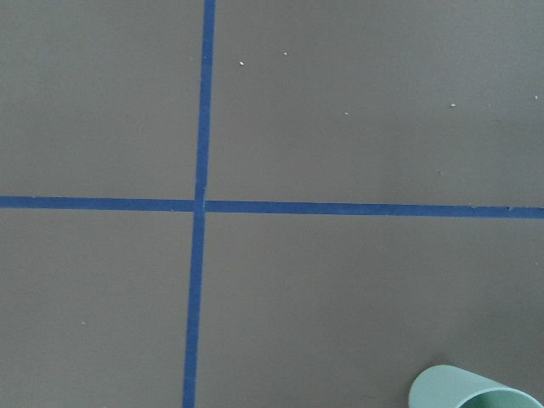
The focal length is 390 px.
> How far away from the viewer does the spot at (524, 292) sit in cm? Format: JSON
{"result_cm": 33.5}
> Estimate the distance between the camera and the spot at (189, 358). Measure in cm. Format: JSON
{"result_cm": 32.5}
> Please estimate how far the spot at (123, 216) lies from the spot at (309, 267). Measure in cm. Format: JSON
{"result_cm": 16.3}
> Could you estimate how far the spot at (309, 267) is from the camera in cm? Format: JSON
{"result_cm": 33.4}
> Using depth, how far is the spot at (524, 292) from the spot at (161, 277) in cm? Format: JSON
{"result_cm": 30.8}
